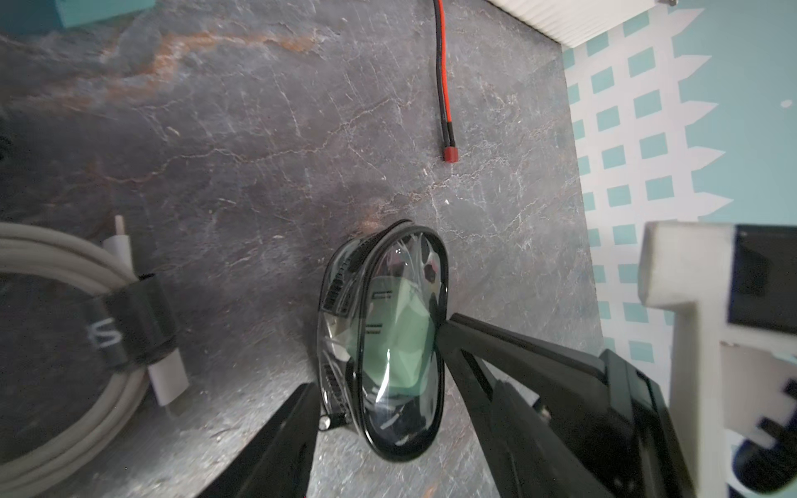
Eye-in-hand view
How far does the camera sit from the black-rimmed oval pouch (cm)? 11.8
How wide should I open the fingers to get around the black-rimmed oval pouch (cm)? 5.9
